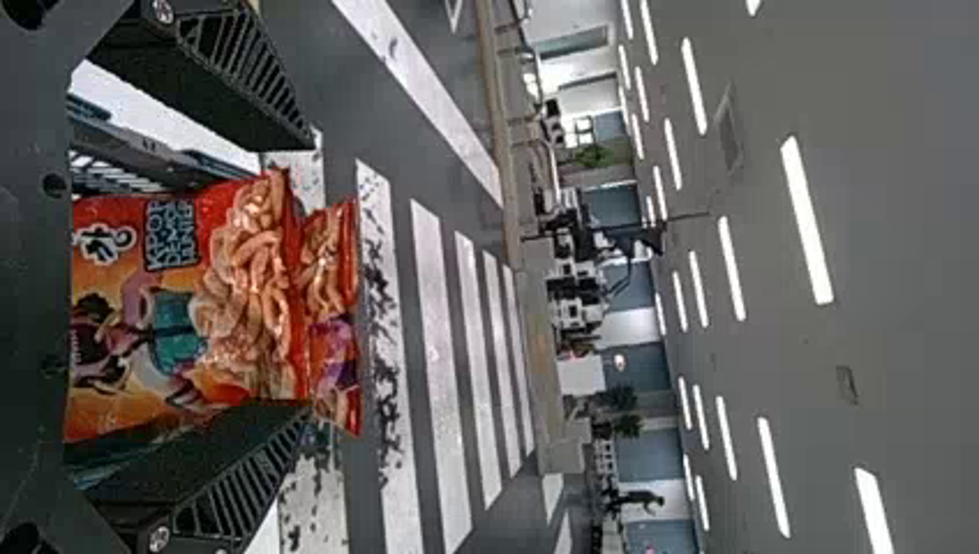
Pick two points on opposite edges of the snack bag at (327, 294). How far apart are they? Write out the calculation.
Physical size ≈ 15.8 cm
Endpoints: (325, 209), (331, 421)
Size in pixels = sqrt((331 - 325)^2 + (421 - 209)^2) = 212 px
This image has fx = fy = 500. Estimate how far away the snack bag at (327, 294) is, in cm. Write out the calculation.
Depth = focal length * physical size / size in pixels = 500 * 15.8 / 212 = 37.3 cm
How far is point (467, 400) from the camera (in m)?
3.81
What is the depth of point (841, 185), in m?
3.17
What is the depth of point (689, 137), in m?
7.25
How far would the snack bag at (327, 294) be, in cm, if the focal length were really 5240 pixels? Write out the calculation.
Depth = focal length * physical size / size in pixels = 5240 * 15.8 / 212 = 390.5 cm
